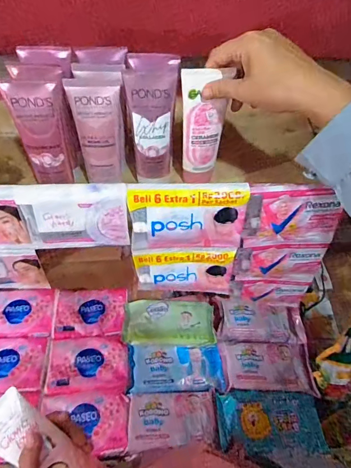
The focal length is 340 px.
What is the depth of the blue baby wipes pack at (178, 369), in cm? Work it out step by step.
Edge pixels: (130, 369), (222, 367)
True span ~ 18.1 cm
Span in pixels = sqrt((222 - 130)**2 + (369 - 367)**2) = 92 px
Depth = focal length * true span / span in pixels = 340 * 18.1 / 92 = 66.9 cm
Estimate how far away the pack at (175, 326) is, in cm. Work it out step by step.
Edge pixels: (124, 321), (213, 323)
True span ~ 18.3 cm
Span in pixels = sqrt((213 - 124)**2 + (323 - 321)**2) = 89 px
Depth = focal length * true span / span in pixels = 340 * 18.3 / 89 = 69.9 cm
